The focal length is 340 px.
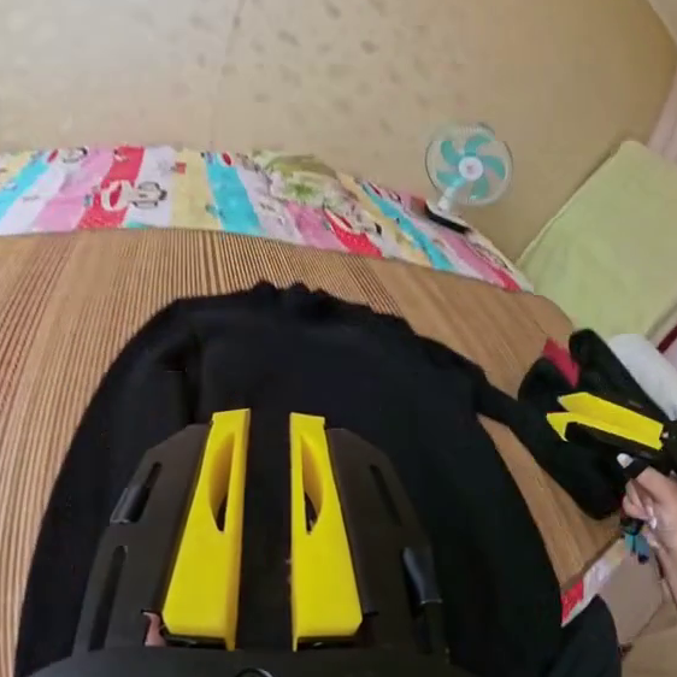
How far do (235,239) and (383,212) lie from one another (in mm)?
761

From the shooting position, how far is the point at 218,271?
0.65m

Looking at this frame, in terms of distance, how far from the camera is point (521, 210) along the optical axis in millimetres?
2002

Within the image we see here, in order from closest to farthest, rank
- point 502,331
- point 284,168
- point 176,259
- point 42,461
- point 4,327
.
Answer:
point 42,461
point 4,327
point 176,259
point 502,331
point 284,168

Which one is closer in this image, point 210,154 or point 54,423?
point 54,423

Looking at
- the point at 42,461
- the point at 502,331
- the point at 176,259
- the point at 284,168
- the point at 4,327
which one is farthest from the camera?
the point at 284,168

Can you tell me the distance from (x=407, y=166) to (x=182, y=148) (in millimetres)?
1066

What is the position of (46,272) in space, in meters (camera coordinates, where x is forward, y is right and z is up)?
(0.489, -0.530, 0.161)

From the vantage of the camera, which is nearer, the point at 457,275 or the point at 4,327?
the point at 4,327

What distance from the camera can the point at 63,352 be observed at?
1.242ft

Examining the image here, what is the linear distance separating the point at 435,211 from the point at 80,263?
1488 millimetres

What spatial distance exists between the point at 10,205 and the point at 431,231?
57.79 inches

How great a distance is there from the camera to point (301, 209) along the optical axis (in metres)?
1.11

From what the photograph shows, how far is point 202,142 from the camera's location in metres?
1.35

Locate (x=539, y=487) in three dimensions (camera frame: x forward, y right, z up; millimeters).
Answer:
(508, 361, -230)

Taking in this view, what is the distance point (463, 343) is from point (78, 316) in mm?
761

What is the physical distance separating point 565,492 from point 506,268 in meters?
1.08

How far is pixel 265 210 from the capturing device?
100.0 centimetres

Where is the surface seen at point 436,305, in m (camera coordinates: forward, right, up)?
(0.864, 0.247, 0.088)

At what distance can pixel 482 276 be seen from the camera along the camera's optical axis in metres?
1.19

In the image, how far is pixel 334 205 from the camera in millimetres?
1215

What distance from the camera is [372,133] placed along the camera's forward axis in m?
1.53

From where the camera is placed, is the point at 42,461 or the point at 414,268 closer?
the point at 42,461
